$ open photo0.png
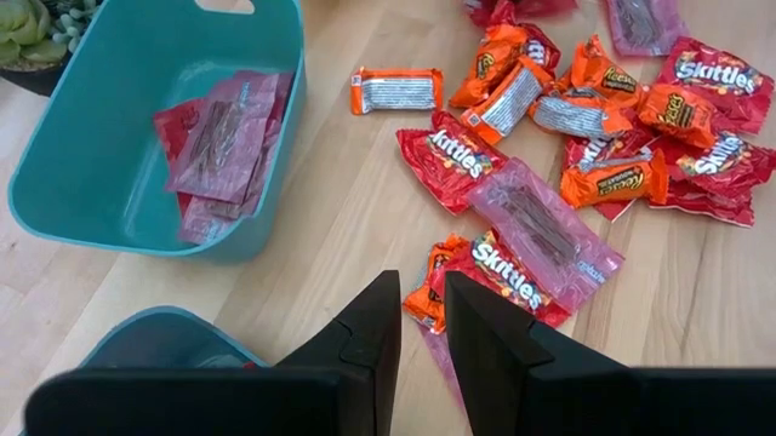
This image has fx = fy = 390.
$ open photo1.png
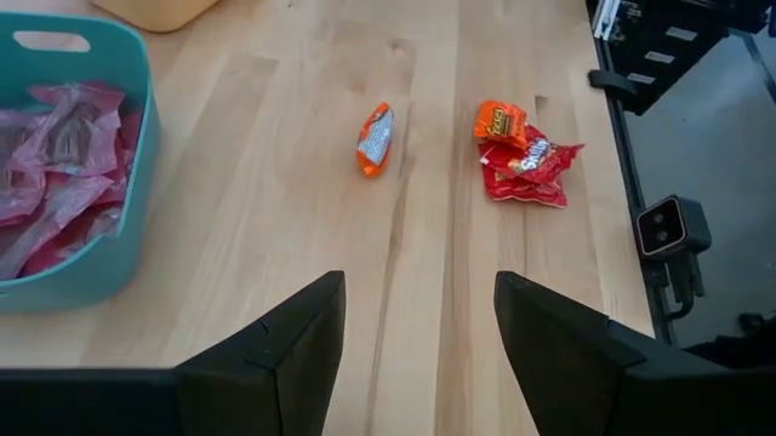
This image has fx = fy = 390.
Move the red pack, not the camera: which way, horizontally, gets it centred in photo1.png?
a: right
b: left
b: left
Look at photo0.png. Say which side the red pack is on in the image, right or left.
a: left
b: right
b: right
